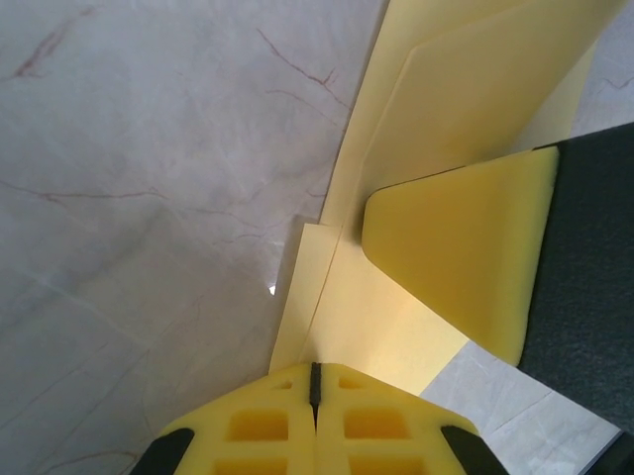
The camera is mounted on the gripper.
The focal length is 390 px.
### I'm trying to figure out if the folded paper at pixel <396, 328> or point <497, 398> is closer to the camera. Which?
The folded paper at pixel <396, 328>.

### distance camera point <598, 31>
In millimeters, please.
Approx. 133 millimeters.

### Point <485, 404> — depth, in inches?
Approx. 6.0 inches.

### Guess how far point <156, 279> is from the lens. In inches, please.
Approx. 2.6 inches.

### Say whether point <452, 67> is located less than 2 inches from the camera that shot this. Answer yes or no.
No.

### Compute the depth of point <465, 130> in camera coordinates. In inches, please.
Approx. 4.1 inches.

